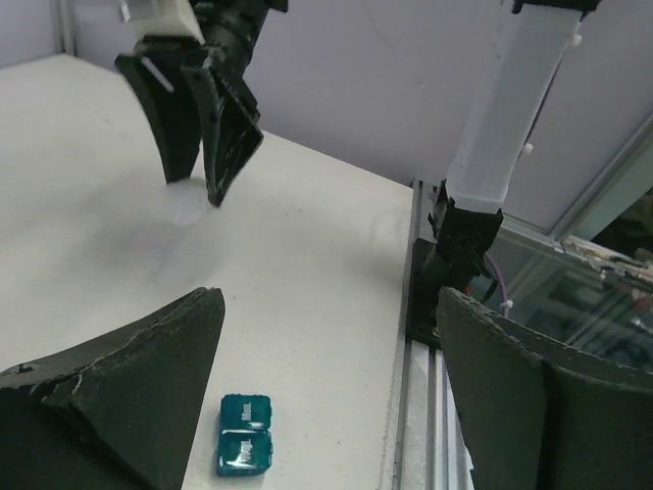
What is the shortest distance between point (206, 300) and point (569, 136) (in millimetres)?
732

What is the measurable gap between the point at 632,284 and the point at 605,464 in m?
0.873

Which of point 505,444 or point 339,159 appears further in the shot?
point 339,159

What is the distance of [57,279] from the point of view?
380 mm

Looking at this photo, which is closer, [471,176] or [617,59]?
[471,176]

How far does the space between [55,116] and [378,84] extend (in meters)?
0.508

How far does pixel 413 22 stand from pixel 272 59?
0.811 ft

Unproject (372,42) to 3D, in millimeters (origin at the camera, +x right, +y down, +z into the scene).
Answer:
(76, -342, 658)

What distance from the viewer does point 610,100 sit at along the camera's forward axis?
0.624m

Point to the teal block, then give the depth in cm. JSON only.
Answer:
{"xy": [244, 436], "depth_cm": 30.0}

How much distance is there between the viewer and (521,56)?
33.5 centimetres

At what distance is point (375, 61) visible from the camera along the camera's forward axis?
2.214 ft

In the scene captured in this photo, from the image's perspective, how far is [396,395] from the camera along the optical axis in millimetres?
398

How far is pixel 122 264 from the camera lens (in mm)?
415

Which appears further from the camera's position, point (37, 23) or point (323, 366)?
point (37, 23)

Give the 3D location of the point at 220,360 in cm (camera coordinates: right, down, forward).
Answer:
(-9.7, 10.3, 36.6)

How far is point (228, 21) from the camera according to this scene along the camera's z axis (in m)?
0.326

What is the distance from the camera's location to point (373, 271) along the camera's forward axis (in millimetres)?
530
